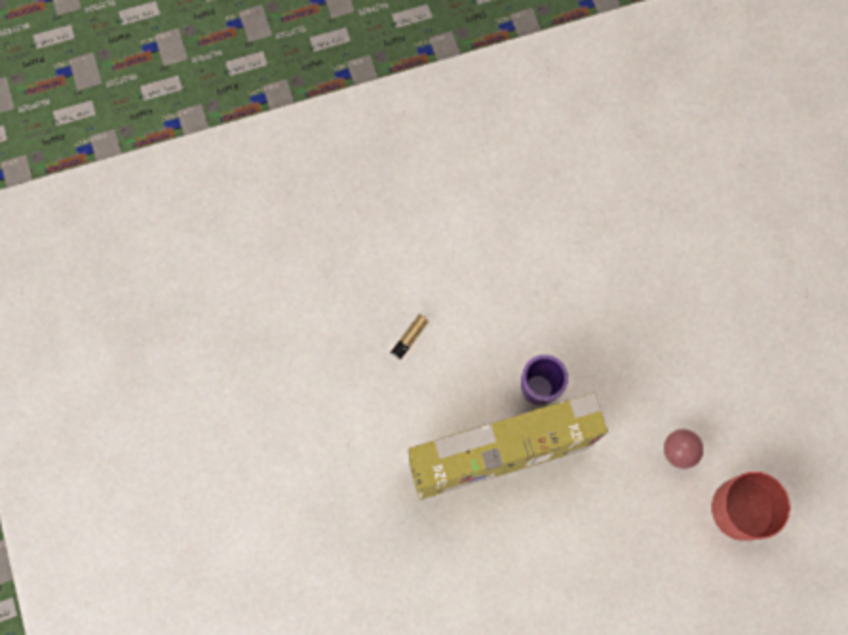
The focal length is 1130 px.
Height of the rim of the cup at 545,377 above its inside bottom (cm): 6.2
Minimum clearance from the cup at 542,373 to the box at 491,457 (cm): 1.1
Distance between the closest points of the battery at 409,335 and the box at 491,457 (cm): 10.1
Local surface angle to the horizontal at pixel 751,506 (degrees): 0
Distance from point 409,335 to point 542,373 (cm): 14.0
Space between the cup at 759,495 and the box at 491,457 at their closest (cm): 13.1
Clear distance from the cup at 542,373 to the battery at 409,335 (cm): 11.3
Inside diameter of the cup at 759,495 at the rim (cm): 6.0
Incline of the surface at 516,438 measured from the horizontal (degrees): 0
